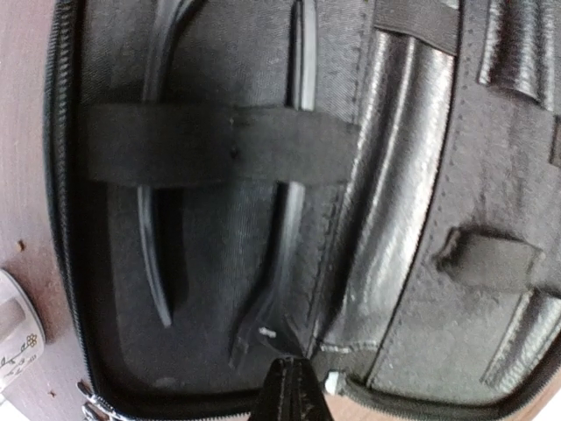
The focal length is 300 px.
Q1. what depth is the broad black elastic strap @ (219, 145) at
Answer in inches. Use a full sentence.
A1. From the viewpoint of this photo, the broad black elastic strap @ (219, 145) is 2.8 in away.

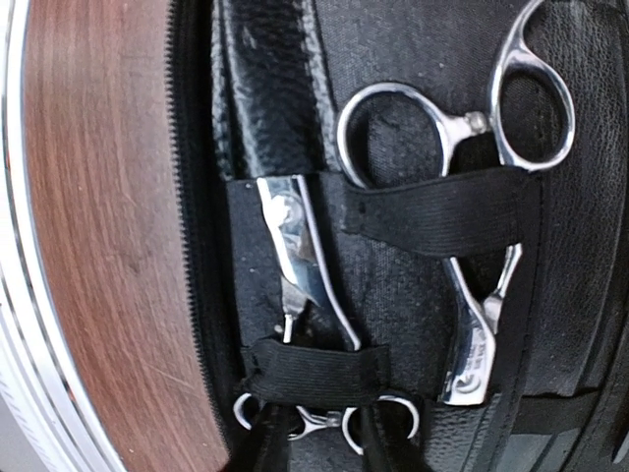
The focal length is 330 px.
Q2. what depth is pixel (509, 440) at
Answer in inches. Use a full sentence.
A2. From the viewpoint of this photo, pixel (509, 440) is 3.6 in away.

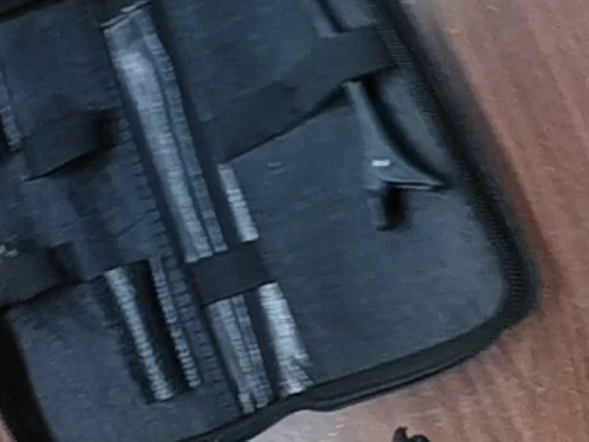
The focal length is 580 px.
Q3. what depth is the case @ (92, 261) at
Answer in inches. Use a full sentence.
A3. From the viewpoint of this photo, the case @ (92, 261) is 8.8 in away.

